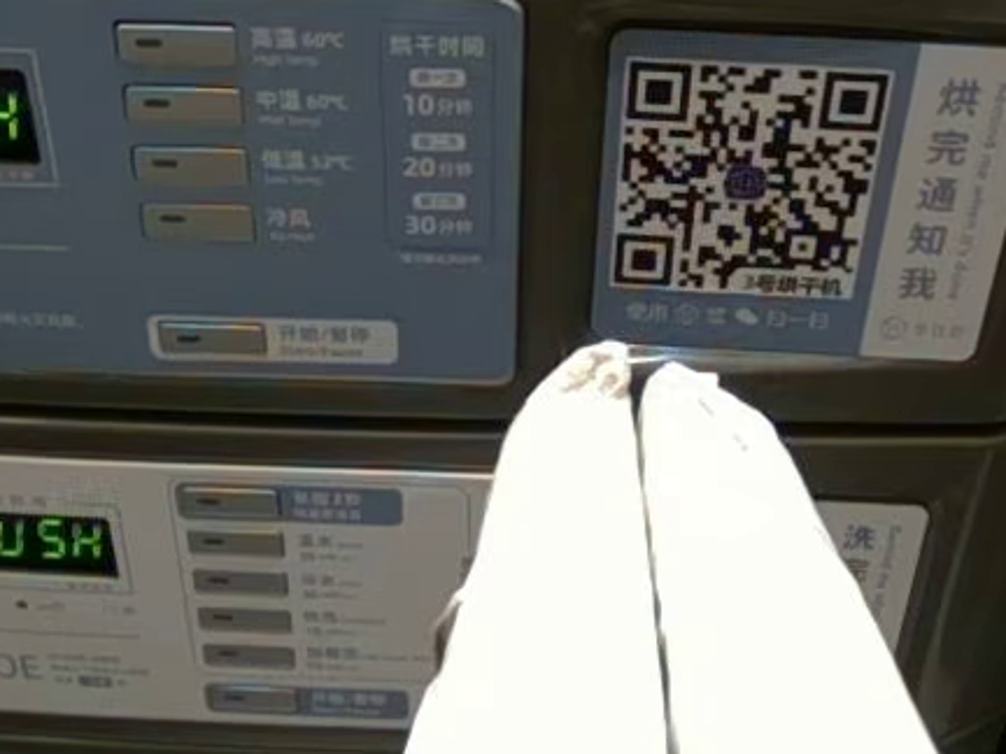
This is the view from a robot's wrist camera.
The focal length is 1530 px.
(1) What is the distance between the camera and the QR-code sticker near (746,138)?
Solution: Close to 0.360 metres.
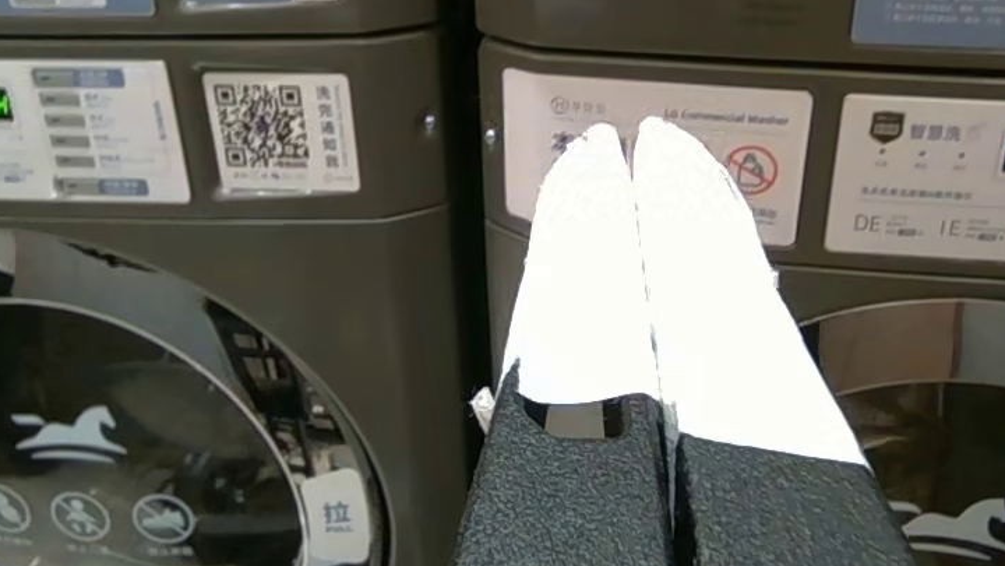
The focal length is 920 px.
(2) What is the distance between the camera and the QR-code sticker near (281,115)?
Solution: Close to 0.619 metres.
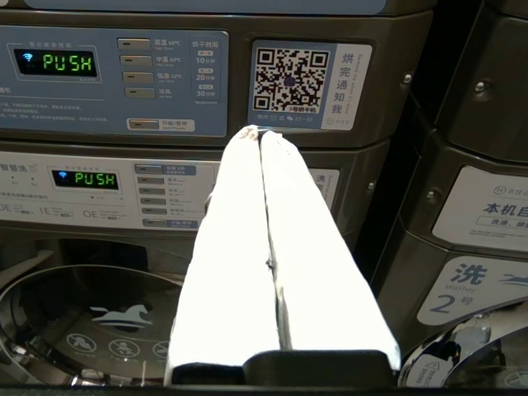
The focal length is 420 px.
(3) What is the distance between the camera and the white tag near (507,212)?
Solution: Close to 0.440 metres.
